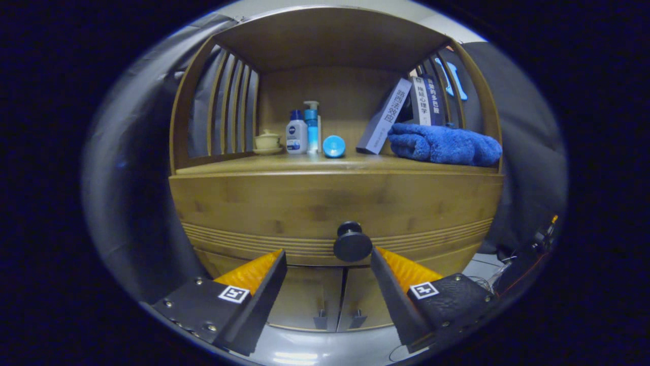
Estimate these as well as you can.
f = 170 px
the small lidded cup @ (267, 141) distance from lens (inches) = 16.1
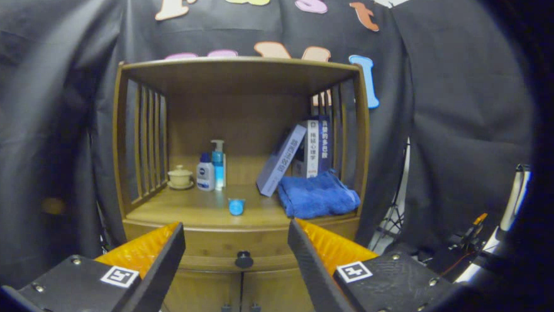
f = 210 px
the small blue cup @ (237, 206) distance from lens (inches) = 17.7
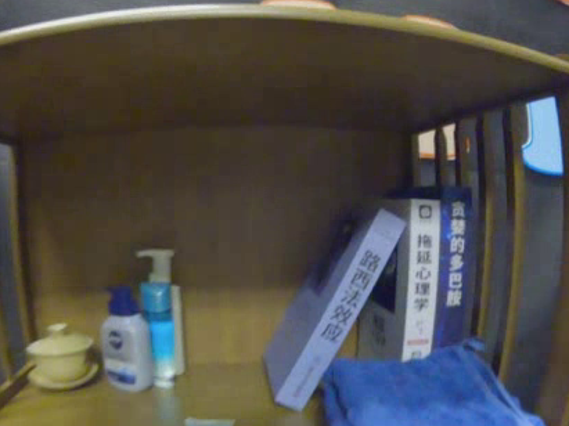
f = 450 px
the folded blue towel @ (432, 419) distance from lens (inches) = 11.9
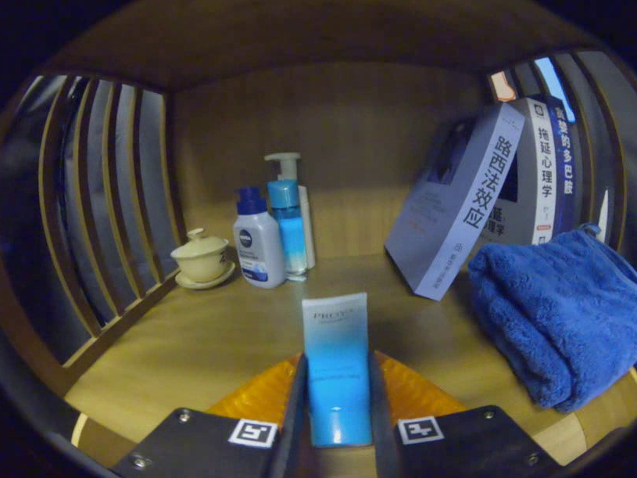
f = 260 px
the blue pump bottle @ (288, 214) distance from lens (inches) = 12.0
